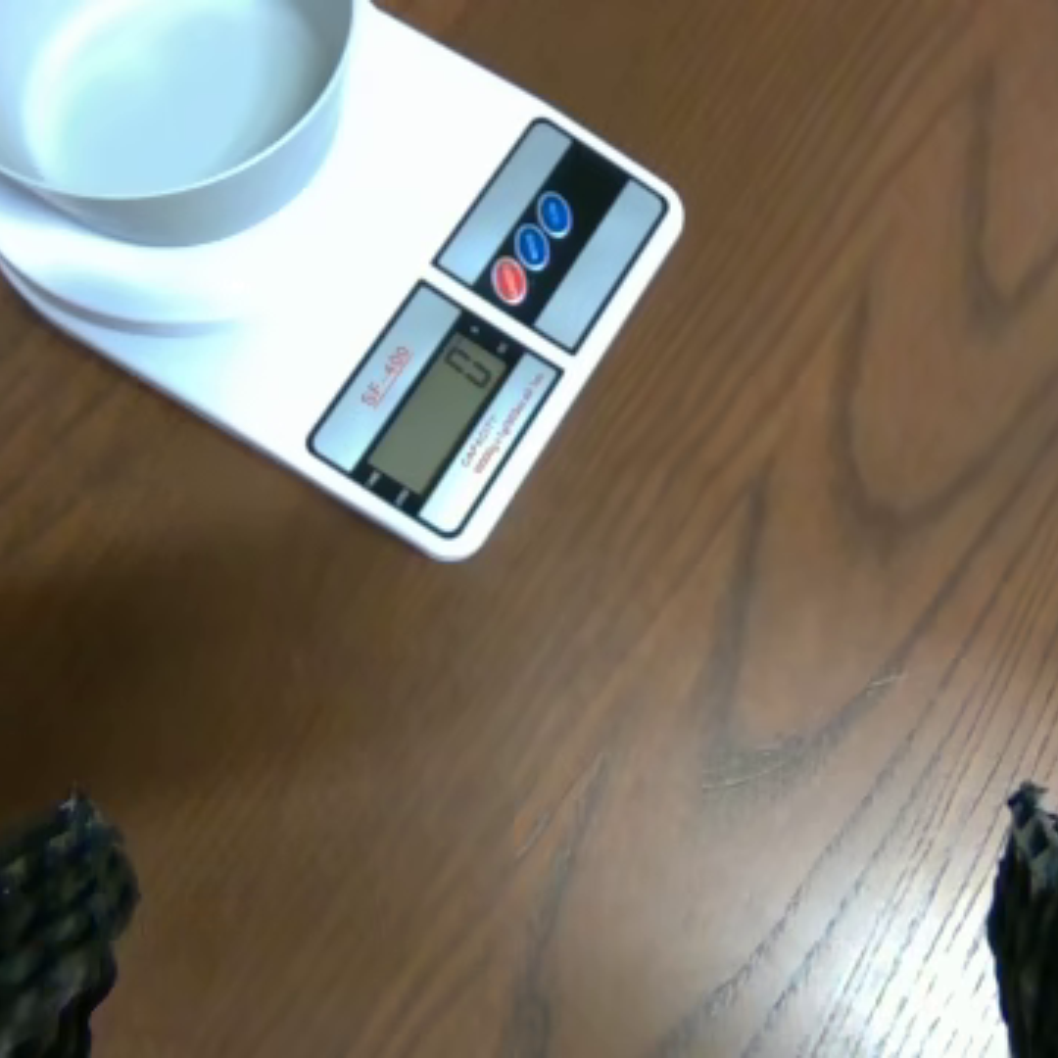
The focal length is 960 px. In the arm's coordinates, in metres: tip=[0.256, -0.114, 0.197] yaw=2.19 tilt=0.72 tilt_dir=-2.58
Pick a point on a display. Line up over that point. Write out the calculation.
Display: pixel (454, 392)
Spot straight below the gripper: (529, 813)
Gap right in the picture: about -0.027 m
Gap up in the picture: about 0.128 m
Picture right, in the arm's axes = (cos(yaw), sin(yaw)) = (cos(2.19), sin(2.19)) = (-0.580, 0.814)
Picture up, in the arm's axes = (-sin(yaw), cos(yaw)) = (-0.814, -0.580)
Move = gap right * picture right + gap up * picture up = -0.027 * (-0.580, 0.814) + 0.128 * (-0.814, -0.580) = (-0.089, -0.096) m
New position = tip + move = (0.256, -0.114) + (-0.089, -0.096) = (0.167, -0.210) m
Distance to move = sqrt((-0.089)^2 + (-0.096)^2) = 0.131 m
Lined up to begin with (within 0.02 m)? 0.131 >= 0.02, so no
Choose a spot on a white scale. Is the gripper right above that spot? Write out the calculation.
White scale: pixel (389, 327)
Spot straight below the gripper: (529, 813)
Gap right in the picture: about -0.047 m
Gap up in the picture: about 0.148 m
Picture right, in the arm's axes = (cos(yaw), sin(yaw)) = (cos(2.19), sin(2.19)) = (-0.580, 0.814)
Picture up, in the arm's axes = (-sin(yaw), cos(yaw)) = (-0.814, -0.580)
Move = gap right * picture right + gap up * picture up = -0.047 * (-0.580, 0.814) + 0.148 * (-0.814, -0.580) = (-0.093, -0.124) m
New position = tip + move = (0.256, -0.114) + (-0.093, -0.124) = (0.163, -0.238) m
Distance to move = sqrt((-0.093)^2 + (-0.124)^2) = 0.155 m
Lined up (within 0.02 m)? 0.155 >= 0.02, so no
